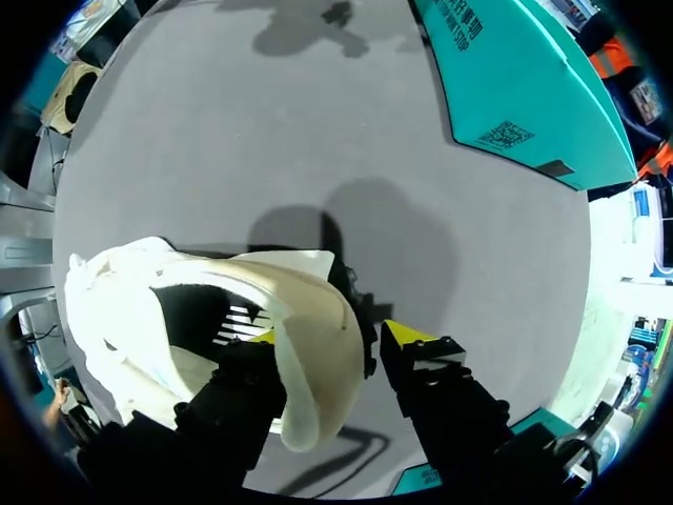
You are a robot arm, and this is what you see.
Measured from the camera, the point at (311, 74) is 16.7 centimeters away.
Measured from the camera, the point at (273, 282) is 8.7 centimeters away.
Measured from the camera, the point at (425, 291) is 17.1 centimeters away.
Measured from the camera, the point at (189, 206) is 15.5 centimeters away.
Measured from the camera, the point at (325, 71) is 16.8 centimeters away.
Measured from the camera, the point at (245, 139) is 16.1 centimeters away.
